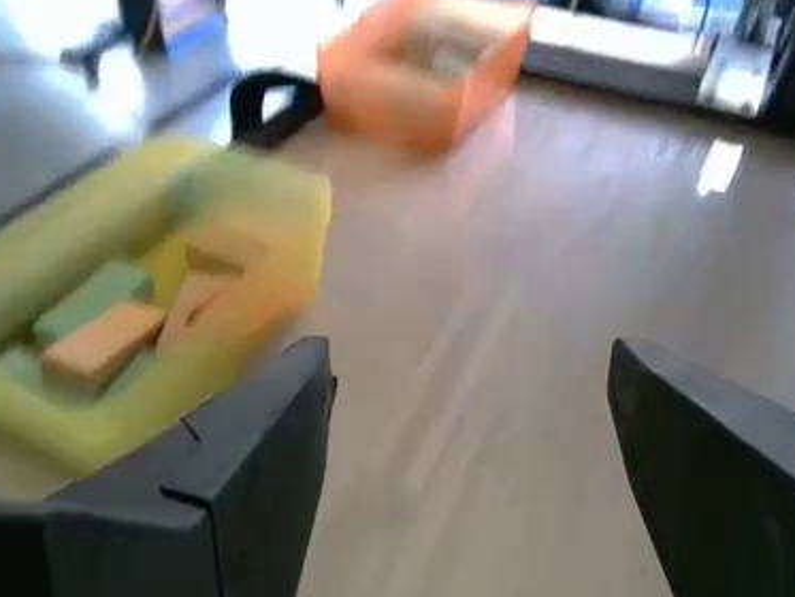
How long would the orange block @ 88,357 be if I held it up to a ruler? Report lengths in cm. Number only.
5.8
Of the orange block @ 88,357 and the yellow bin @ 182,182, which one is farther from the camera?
yellow bin
